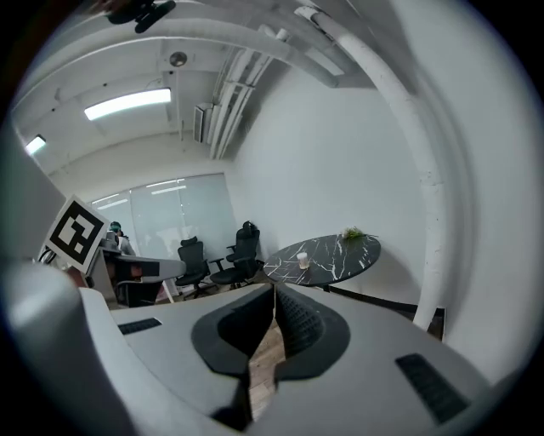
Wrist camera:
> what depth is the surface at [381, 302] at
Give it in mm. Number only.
863
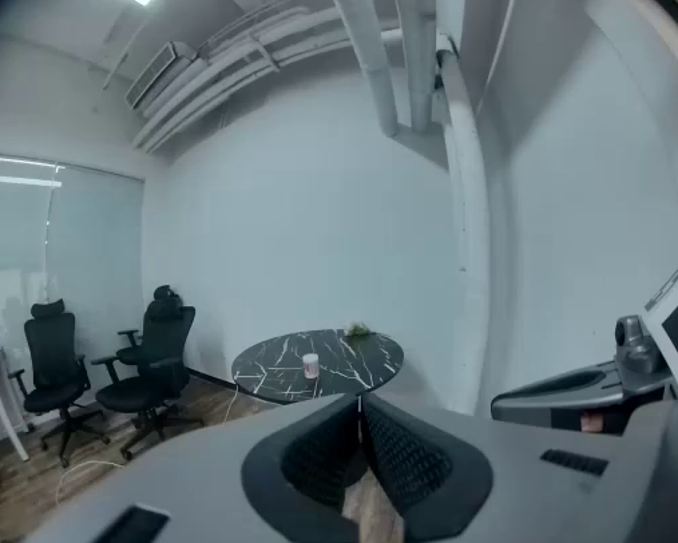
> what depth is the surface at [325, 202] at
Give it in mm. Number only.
1400
